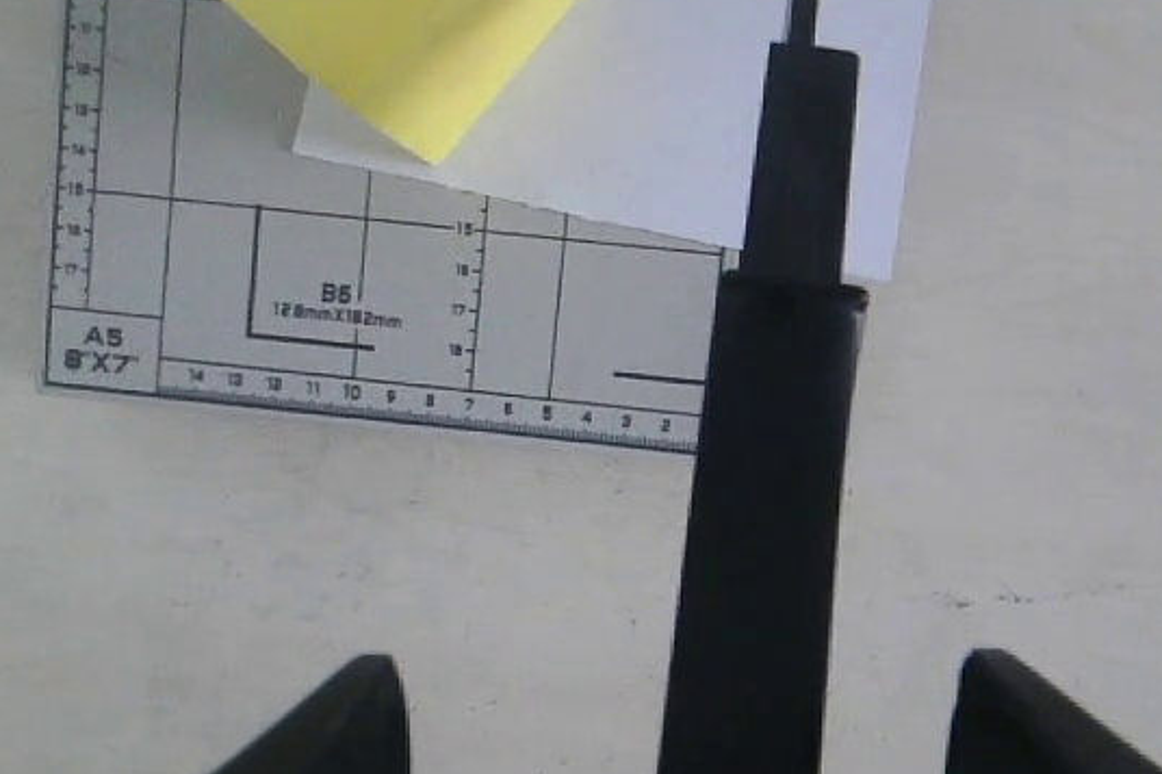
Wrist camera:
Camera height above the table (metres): 0.301
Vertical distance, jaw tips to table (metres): 0.184
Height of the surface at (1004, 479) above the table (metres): 0.000
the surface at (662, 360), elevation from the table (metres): 0.037
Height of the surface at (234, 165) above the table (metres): 0.037
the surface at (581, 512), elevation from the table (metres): 0.000
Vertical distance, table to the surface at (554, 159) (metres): 0.037
